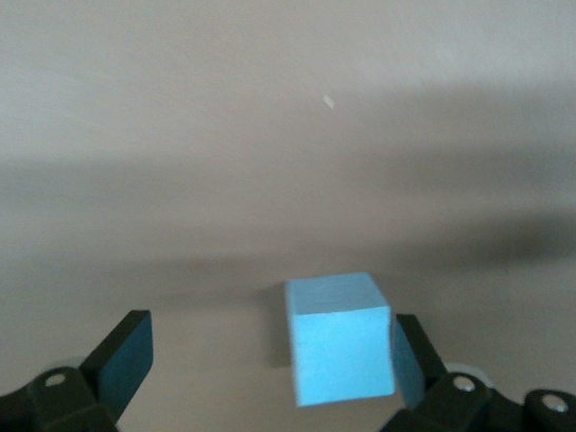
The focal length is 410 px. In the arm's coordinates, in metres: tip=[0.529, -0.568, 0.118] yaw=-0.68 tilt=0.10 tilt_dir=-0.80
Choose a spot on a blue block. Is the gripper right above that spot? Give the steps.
Blue block: pixel (338, 340)
Spot straight below the gripper: (267, 254)
Offset right in the image: about 0.038 m
Offset up in the image: about -0.035 m
Image right, in the arm's axes = (cos(yaw), sin(yaw)) = (cos(-0.68), sin(-0.68)) = (0.778, -0.629)
Image up, in the arm's axes = (-sin(yaw), cos(yaw)) = (0.629, 0.778)
Move = offset right * image right + offset up * image up = 0.038 * (0.778, -0.629) + (-0.035) * (0.629, 0.778) = (0.008, -0.051) m
New position = tip + move = (0.529, -0.568) + (0.008, -0.051) = (0.537, -0.619) m
Distance to move = sqrt(0.008^2 + (-0.051)^2) = 0.052 m
Lined up (within 0.02 m)? 0.052 >= 0.02, so no
